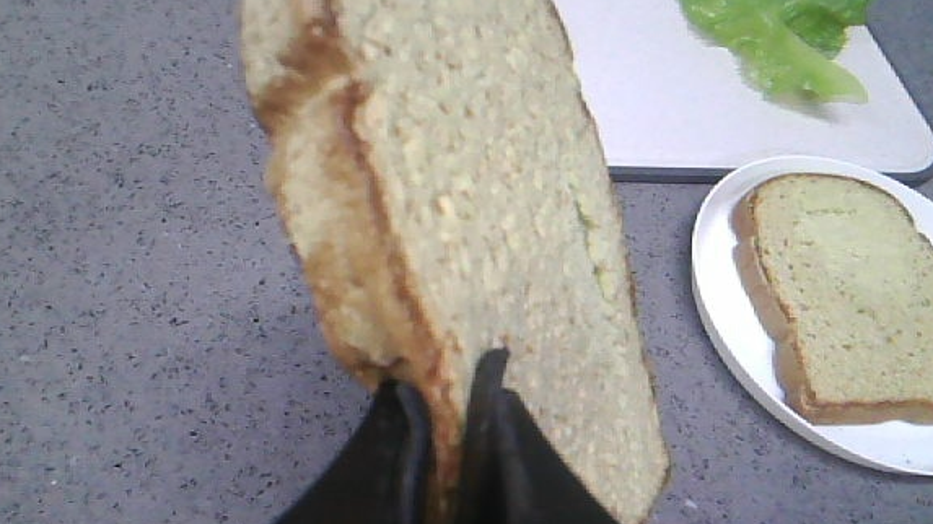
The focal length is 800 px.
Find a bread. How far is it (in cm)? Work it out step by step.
Pixel: (862, 310)
Edge pixels: (812, 174), (900, 419)
Size in pixels = sqrt((900 - 812)**2 + (419 - 174)**2) = 260 px
Actual size ~ 13.7 cm
Distance from the camera = focal length * actual size / size in pixels = 800 * 13.7 / 260 = 42.2 cm
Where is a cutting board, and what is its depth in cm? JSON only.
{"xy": [676, 111], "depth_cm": 47.5}
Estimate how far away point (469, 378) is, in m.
0.12
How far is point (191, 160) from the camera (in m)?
0.39
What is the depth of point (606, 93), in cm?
47.1
